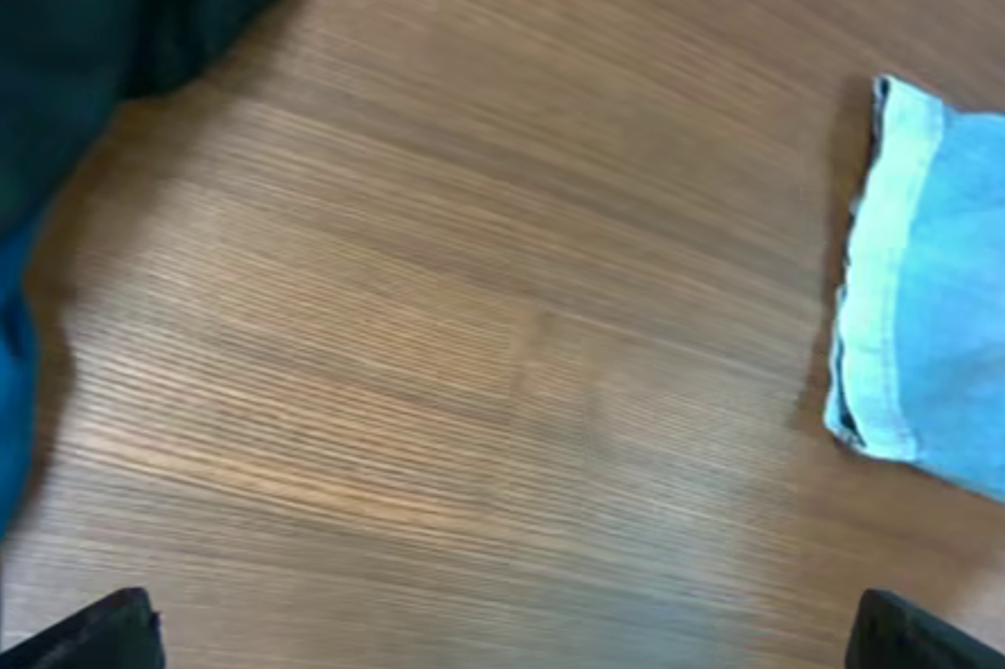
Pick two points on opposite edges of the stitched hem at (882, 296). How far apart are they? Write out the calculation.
Real span ≈ 18.3 cm
Edge pixels: (870, 456), (900, 81)
Span in the image = √((900 - 870)² + (456 - 81)²) = 376 px
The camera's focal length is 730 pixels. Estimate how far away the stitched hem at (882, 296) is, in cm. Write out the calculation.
Depth = focal length · real span / span in the image = 730 · 18.3 / 376 = 35.5 cm
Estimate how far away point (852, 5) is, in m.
0.365
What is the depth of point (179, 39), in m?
0.214
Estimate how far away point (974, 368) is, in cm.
38.1
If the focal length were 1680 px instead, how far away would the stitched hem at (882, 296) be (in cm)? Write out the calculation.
Depth = focal length · real span / span in the image = 1680 · 18.3 / 376 = 81.8 cm
